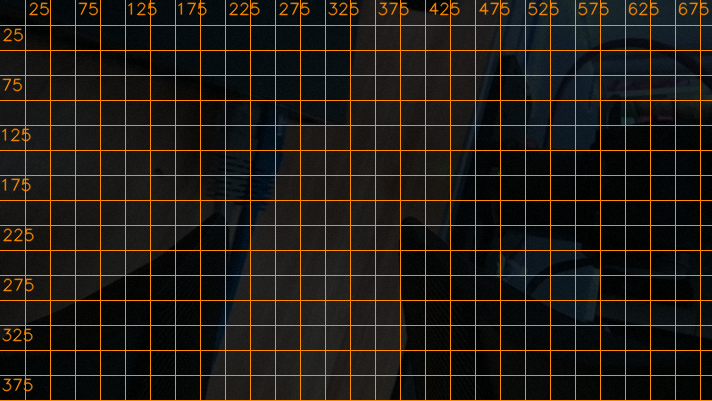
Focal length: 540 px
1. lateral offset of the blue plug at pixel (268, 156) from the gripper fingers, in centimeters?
Left by 1.6 cm.
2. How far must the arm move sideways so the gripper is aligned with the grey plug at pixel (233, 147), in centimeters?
Left by 2.5 cm.
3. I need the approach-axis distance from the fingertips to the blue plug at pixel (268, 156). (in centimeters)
4.3 cm.
